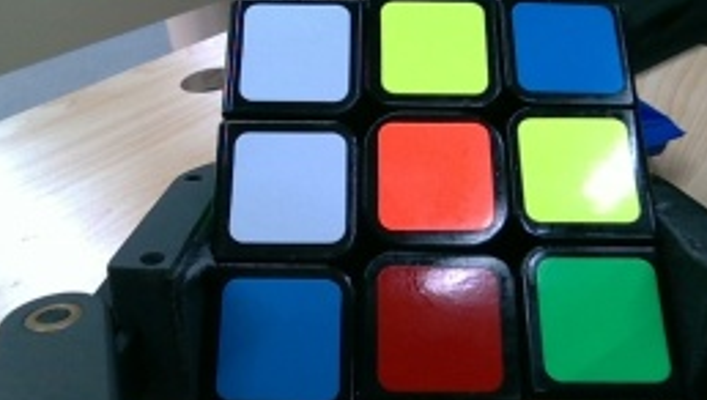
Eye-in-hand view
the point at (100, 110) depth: 17.6 inches
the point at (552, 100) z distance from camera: 3.4 inches
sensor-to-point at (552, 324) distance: 3.0 inches
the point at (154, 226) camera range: 3.2 inches
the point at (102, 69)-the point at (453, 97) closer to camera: The point at (453, 97)
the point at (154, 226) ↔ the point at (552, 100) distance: 2.3 inches
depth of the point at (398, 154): 3.4 inches
